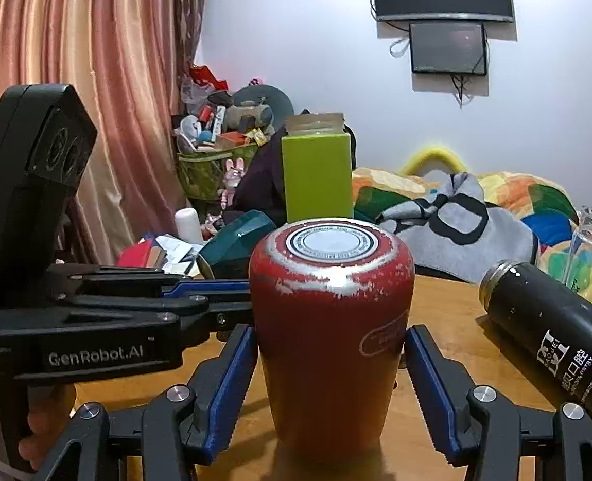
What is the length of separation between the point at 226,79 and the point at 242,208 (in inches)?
58.22

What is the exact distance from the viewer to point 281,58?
1.831 m

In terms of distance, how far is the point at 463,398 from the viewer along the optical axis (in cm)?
6.8

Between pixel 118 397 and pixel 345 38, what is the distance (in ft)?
6.352

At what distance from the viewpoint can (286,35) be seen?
173.9 cm

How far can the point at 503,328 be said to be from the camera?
0.213m

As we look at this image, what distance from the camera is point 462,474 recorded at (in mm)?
122

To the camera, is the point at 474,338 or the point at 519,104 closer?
the point at 474,338

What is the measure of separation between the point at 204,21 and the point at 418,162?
76.01 inches

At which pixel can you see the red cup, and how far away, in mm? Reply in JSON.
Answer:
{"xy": [332, 339], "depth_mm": 93}

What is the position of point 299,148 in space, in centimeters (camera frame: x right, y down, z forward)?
(0.2, -7.7, 26.1)

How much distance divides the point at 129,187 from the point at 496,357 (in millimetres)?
1930

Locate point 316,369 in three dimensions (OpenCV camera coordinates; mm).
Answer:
(6, 43, 100)

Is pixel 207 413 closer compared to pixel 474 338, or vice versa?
pixel 207 413

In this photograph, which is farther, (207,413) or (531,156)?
(531,156)

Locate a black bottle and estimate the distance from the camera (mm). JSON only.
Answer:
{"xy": [586, 359], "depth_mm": 125}

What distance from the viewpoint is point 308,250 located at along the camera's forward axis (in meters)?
0.105

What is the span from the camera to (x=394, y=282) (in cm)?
9.4

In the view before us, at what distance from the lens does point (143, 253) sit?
850 millimetres
